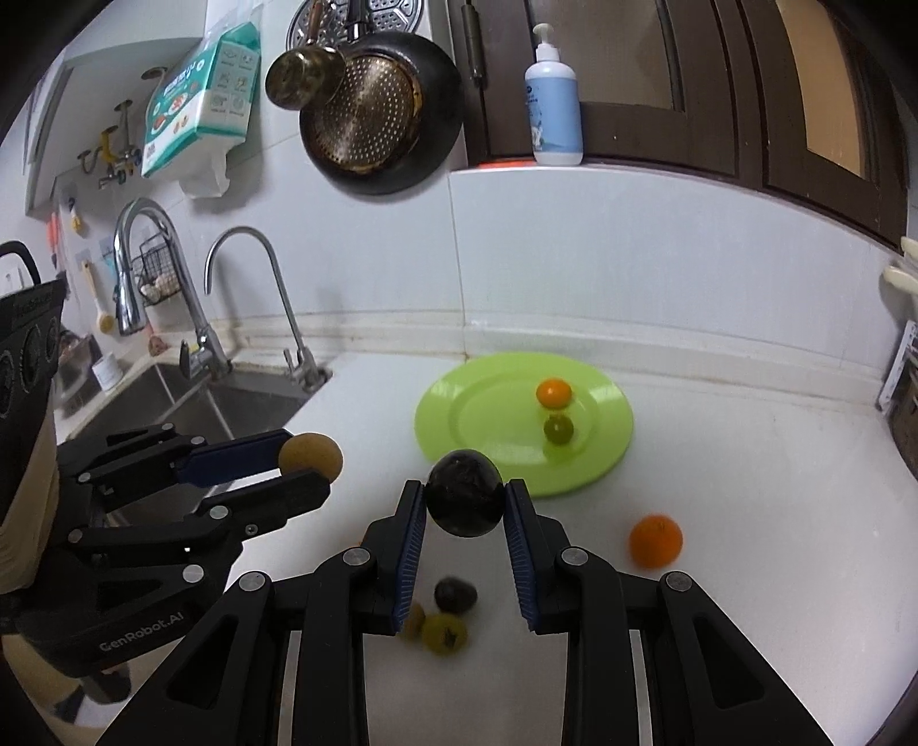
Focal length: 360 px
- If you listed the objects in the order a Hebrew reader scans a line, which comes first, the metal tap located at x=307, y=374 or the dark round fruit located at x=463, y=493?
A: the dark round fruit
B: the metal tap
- A
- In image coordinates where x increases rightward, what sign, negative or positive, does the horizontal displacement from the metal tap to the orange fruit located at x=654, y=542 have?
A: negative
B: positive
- B
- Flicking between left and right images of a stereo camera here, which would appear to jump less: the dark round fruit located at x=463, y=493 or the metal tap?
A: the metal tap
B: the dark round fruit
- A
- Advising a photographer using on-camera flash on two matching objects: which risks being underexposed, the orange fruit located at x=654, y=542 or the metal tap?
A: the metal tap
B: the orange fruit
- A
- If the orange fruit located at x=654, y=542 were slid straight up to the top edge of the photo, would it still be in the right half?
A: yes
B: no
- A
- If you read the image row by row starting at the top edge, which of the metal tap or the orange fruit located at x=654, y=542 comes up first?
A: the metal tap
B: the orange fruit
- A
